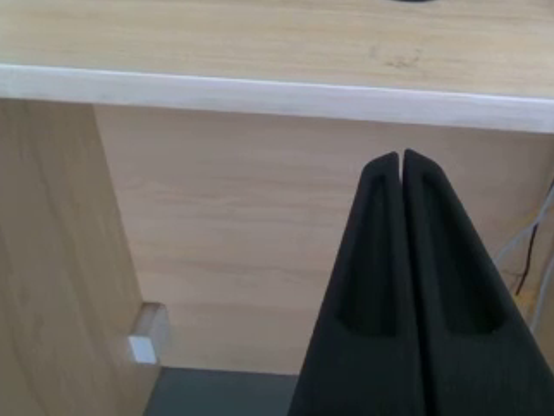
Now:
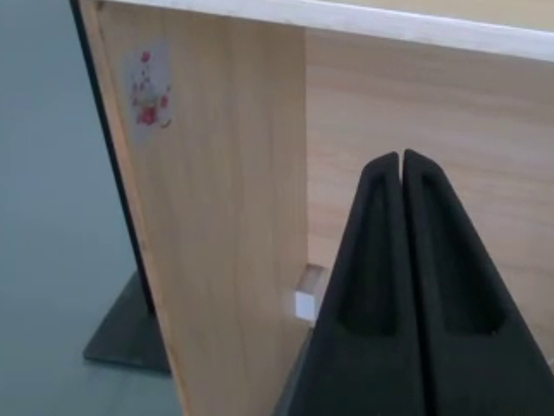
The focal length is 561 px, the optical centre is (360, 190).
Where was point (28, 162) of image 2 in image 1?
out of view
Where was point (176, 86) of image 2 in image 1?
out of view
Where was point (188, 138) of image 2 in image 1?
out of view
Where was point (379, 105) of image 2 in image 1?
[180, 126]
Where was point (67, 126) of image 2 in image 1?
out of view
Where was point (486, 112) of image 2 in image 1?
[292, 124]
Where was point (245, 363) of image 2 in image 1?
out of view
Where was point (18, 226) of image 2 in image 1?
out of view
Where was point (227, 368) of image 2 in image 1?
out of view
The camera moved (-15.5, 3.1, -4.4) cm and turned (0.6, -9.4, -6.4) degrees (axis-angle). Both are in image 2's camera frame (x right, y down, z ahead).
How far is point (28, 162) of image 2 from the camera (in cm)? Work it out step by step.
In image 1: out of view, so can't triangulate
Depth ≈ 175.0 cm
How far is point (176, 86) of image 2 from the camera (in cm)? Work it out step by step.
In image 1: out of view, so can't triangulate
Depth ≈ 54.5 cm
